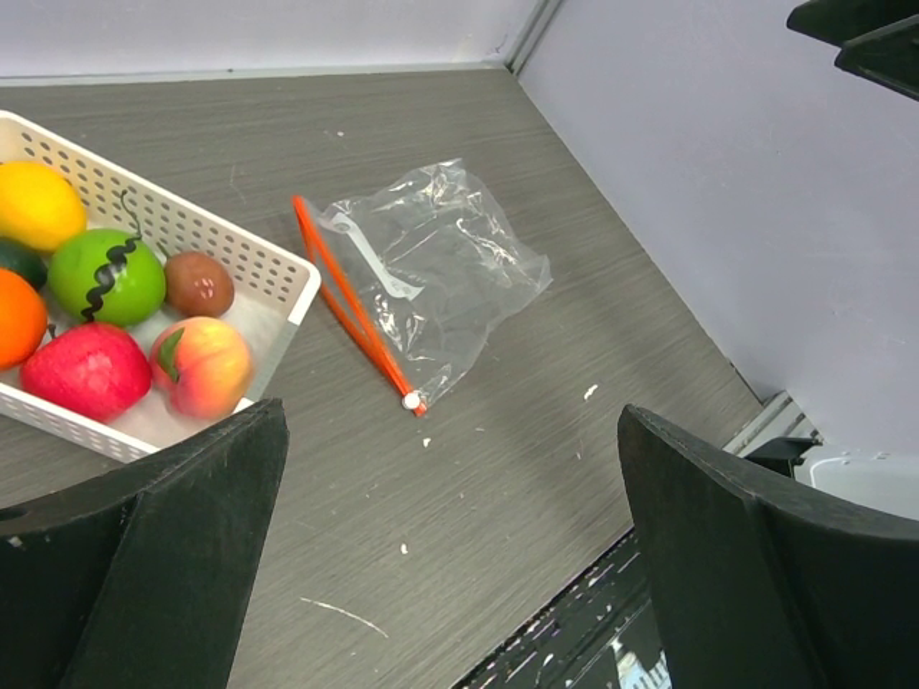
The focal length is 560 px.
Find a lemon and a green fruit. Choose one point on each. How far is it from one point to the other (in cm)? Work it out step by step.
Lemon: at (43, 214), depth ≈ 45.1 cm
Green fruit: at (106, 279), depth ≈ 42.2 cm
Offset across the image ≈ 9.0 cm
Depth offset = 45.1 − 42.2 = 2.9 cm
Total distance = √(offset across the image² + depth offset²) = √(9.0² + 2.9²) = 9.5 cm
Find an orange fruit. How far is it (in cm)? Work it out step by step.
Pixel: (23, 312)
Opposite edges: (23, 279), (23, 361)
Size in pixels = 361 − 279 = 82 px
Real size ≈ 5.9 cm
Distance = focal length × real size ÷ size in pixels = 560 × 5.9 ÷ 82 = 40.3 cm
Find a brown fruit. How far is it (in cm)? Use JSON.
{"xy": [198, 283], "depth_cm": 48.4}
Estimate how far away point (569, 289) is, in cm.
76.5
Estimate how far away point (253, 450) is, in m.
0.12
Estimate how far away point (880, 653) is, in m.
0.06
